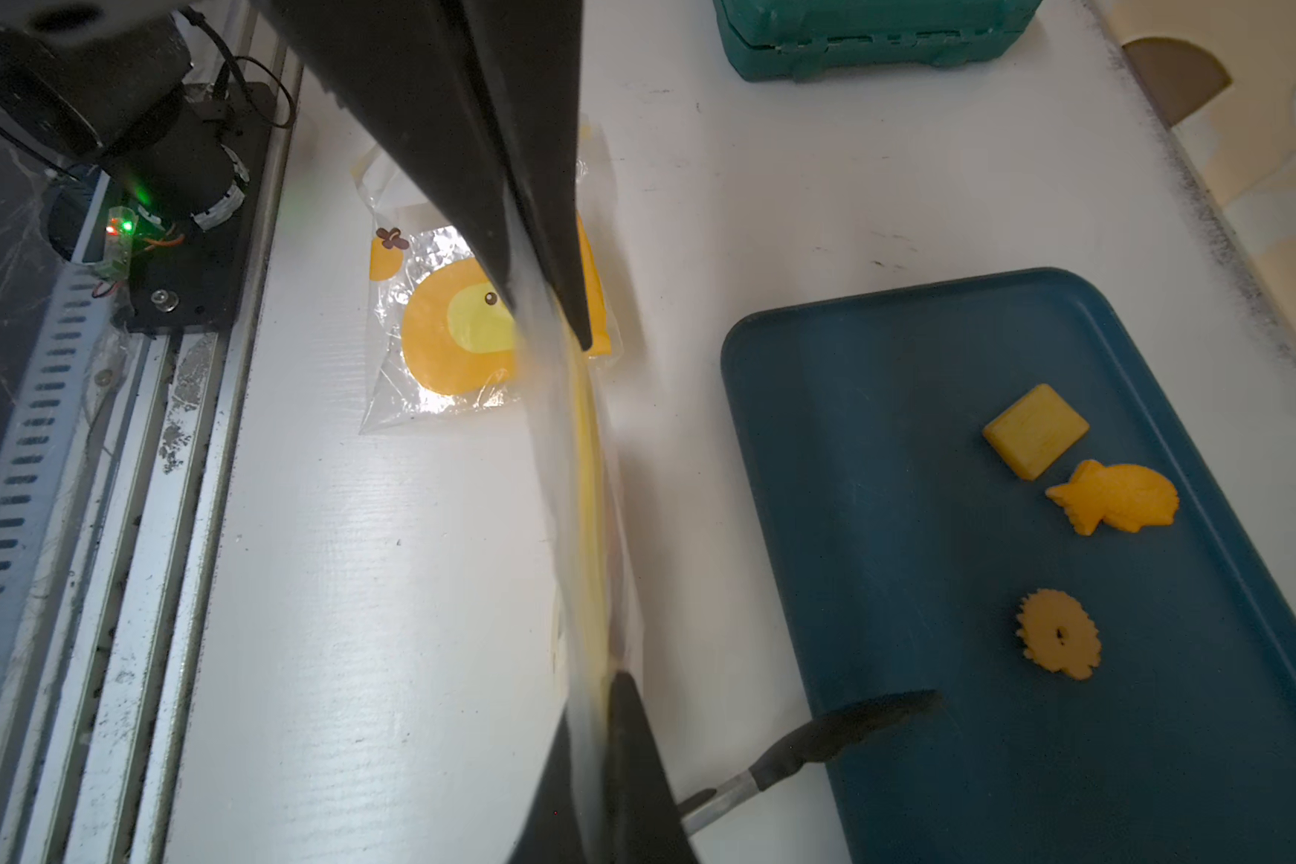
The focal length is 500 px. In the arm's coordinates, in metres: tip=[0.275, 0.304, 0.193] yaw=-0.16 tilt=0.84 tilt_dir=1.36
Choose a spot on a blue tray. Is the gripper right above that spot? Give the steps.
Blue tray: pixel (1135, 769)
Spot straight below the gripper: (578, 657)
Gap right in the picture ≈ 0.279 m
Gap up in the picture ≈ -0.047 m
Picture right, in the arm's axes = (cos(yaw), sin(yaw)) = (cos(-0.16), sin(-0.16)) = (0.987, -0.159)
Picture up, in the arm's axes = (-sin(yaw), cos(yaw)) = (0.159, 0.987)
Move = gap right * picture right + gap up * picture up = 0.279 * (0.987, -0.159) + (-0.047) * (0.159, 0.987) = (0.268, -0.091) m
New position = tip + move = (0.275, 0.304) + (0.268, -0.091) = (0.543, 0.213) m
Distance to move = sqrt(0.268^2 + (-0.091)^2) = 0.283 m
Lined up (within 0.02 m)? 0.283 >= 0.02, so no
